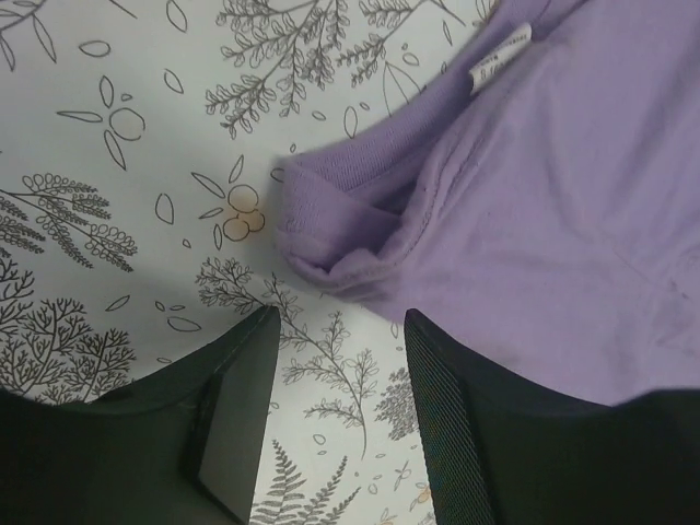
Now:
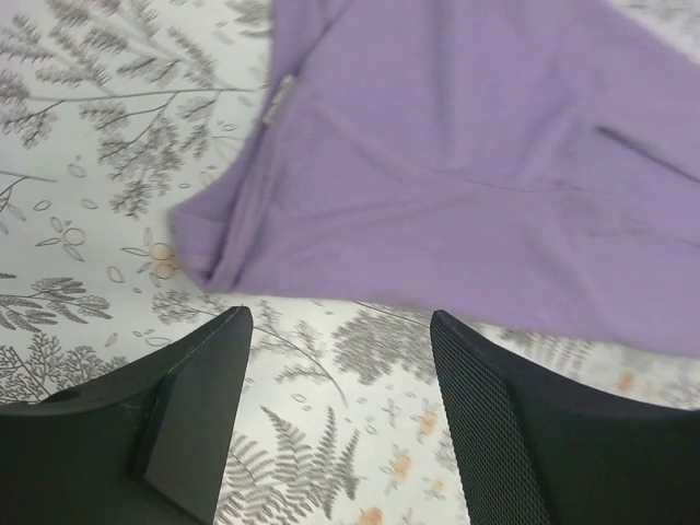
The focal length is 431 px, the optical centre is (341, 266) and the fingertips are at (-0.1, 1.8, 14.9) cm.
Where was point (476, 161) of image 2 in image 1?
[626, 230]
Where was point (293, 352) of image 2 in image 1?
[340, 384]
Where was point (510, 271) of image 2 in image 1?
[588, 360]
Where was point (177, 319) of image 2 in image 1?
[223, 303]
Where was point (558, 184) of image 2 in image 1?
[672, 284]
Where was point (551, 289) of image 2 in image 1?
[608, 388]
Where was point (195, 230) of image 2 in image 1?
[320, 200]
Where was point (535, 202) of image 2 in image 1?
[646, 296]
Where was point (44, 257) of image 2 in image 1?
[63, 138]
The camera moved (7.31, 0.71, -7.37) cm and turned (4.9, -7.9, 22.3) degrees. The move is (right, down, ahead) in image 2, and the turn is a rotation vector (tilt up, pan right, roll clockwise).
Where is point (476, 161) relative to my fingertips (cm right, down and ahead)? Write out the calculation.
Same point in image 1: (626, 230)
Lens distortion: small
With the camera's turn undone = (626, 230) rotated by (-4.9, 7.9, -22.3) degrees = (681, 137)
Parallax in x = 681 - 476 = 205 px
Pixels from centre = 681 - 341 = 340 px
Depth = (focal length · move right - pixels from centre · move ahead) / parallax = (431 · 7.31 - 340 · (-7.37)) / 205 = (3150.61 - (-2505.8)) / 205 = 5656.41 / 205 = 27.6 cm
Right of the camera = (x - centre x) · depth / focal length = (476 - 341) · 27.6 / 431 = 8.6 cm
Down from the camera = (y - centre y) · depth / focal length = (161 - 266) · 27.6 / 431 = -6.7 cm
From the fingertips = (right, down, depth) - fingertips = (8.6, -6.7, 27.6) - (-0.1, 1.8, 14.9) = (8.7, -8.5, 12.7) cm
Between the fingers? no
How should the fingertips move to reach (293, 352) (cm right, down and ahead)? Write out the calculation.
Same point in image 1: (340, 384)
Lens distortion: small
With the camera's turn undone = (340, 384) rotated by (-4.9, 7.9, -22.3) degrees = (454, 405)
Parallax in x = 454 - 293 = 161 px
Pixels from centre = 454 - 341 = 113 px
Depth = (focal length · move right - pixels from centre · move ahead) / parallax = (431 · 7.31 - 113 · (-7.37)) / 161 = (3150.61 - (-832.81)) / 161 = 3983.42 / 161 = 24.7 cm
Right of the camera = (x - centre x) · depth / focal length = (293 - 341) · 24.7 / 431 = -2.8 cm
Down from the camera = (y - centre y) · depth / focal length = (352 - 266) · 24.7 / 431 = 4.9 cm
From the fingertips = (right, down, depth) - fingertips = (-2.8, 4.9, 24.7) - (-0.1, 1.8, 14.9) = (-2.7, 3.1, 9.8) cm
Between the fingers? no
